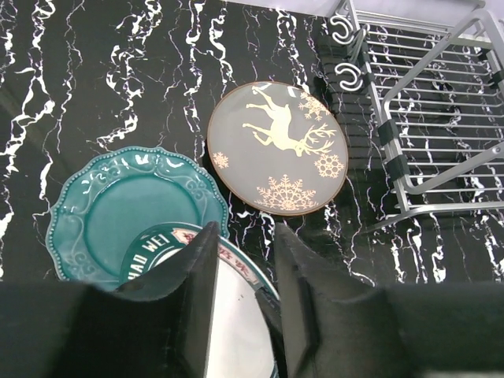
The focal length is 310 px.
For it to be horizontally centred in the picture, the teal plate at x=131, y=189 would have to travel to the right.
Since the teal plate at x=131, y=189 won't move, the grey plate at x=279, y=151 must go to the left in the image to meet it.
